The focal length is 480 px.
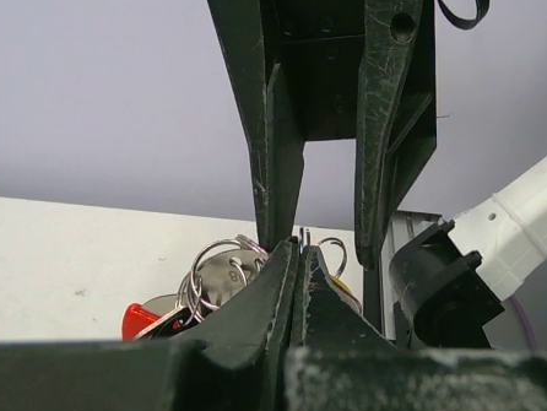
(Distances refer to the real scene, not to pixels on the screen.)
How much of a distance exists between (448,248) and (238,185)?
411 mm

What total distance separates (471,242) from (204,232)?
1.288ft

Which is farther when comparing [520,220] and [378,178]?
[520,220]

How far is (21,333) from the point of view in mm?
507

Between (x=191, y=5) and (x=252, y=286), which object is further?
(x=191, y=5)

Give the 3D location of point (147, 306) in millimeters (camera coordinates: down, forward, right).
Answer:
(109, 538, -135)

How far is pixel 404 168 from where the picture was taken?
0.187 meters

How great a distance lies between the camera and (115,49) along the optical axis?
66.4 cm

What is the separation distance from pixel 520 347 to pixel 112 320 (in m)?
0.431

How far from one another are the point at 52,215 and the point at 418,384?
74.2 centimetres

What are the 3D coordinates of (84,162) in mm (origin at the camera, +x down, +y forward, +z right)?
(-66, 758, -287)

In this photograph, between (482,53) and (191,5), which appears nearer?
(482,53)

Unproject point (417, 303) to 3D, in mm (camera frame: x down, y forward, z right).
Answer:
(76, 367, 112)

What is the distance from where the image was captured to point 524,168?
2.090ft

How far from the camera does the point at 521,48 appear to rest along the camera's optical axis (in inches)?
22.24

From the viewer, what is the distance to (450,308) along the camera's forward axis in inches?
13.96

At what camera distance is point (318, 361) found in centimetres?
3.3

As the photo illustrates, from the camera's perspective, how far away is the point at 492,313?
14.11 inches

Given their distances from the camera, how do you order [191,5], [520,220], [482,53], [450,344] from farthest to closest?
[191,5]
[482,53]
[450,344]
[520,220]

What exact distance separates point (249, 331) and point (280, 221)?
90 mm

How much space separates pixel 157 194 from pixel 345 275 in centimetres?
33.4

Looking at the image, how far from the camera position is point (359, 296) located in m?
0.558

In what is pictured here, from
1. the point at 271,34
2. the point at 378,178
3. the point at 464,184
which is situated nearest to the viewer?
the point at 378,178
